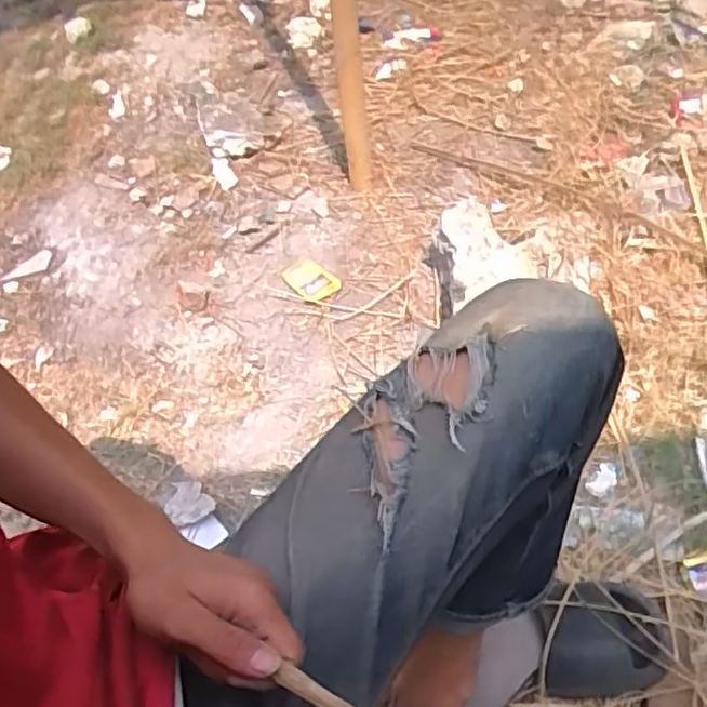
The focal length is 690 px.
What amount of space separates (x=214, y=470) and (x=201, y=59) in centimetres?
105.3

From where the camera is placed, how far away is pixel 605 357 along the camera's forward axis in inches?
17.92

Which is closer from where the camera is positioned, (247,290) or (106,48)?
(247,290)

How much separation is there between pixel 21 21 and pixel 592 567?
182.8 cm

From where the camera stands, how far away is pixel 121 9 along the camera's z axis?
1.72m

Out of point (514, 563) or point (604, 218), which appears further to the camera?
point (604, 218)

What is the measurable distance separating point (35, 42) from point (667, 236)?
1519mm

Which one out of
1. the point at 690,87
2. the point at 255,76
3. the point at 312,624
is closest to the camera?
the point at 312,624

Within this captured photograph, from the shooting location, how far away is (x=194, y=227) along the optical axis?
129.6cm

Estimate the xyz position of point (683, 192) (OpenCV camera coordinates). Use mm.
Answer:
(599, -291, 1242)

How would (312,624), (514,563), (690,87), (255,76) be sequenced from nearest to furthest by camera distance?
(312,624) → (514,563) → (690,87) → (255,76)

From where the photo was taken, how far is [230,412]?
3.480ft

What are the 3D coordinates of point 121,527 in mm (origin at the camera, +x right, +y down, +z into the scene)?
(-150, 112, 443)

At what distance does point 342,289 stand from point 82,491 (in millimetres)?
784

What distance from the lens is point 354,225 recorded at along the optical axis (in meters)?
1.28

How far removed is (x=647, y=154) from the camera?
1268 millimetres

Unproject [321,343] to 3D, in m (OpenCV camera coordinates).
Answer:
(-0.053, -0.017, 1.129)

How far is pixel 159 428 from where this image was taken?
3.418ft

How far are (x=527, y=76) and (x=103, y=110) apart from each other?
936 millimetres

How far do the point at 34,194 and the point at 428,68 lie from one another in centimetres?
86.4

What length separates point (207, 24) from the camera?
5.476 ft

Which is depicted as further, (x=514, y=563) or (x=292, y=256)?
(x=292, y=256)

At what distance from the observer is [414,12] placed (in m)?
1.71
